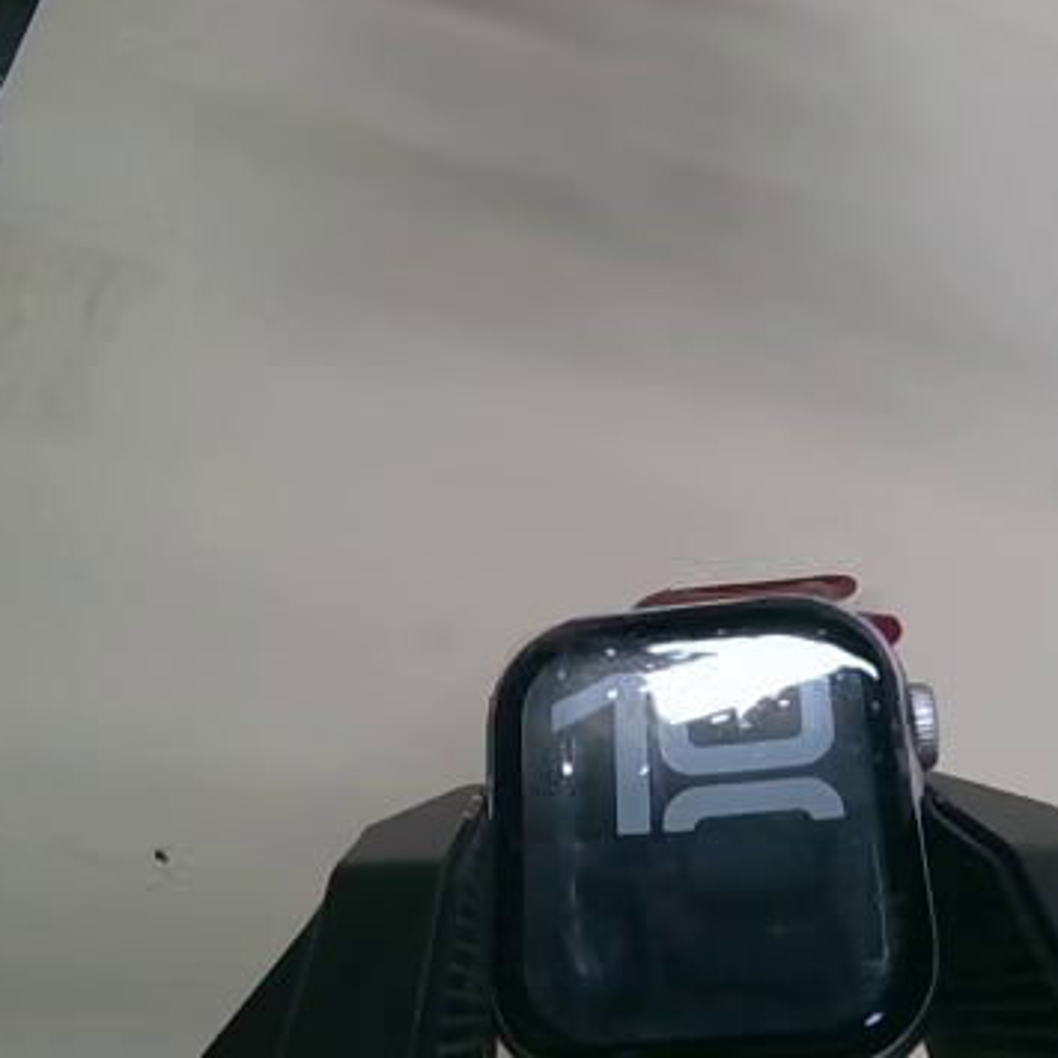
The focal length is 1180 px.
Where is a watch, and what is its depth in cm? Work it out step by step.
Position in the image: (716, 838)
Edges: (495, 854), (921, 839)
Size in the image = √((921 - 495)² + (854 - 839)²) = 426 px
Real size ≈ 3.2 cm
Depth = focal length · real size / size in the image = 1180 · 3.2 / 426 = 8.9 cm
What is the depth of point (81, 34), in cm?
22.4
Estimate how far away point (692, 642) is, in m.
0.095
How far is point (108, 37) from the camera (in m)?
0.226
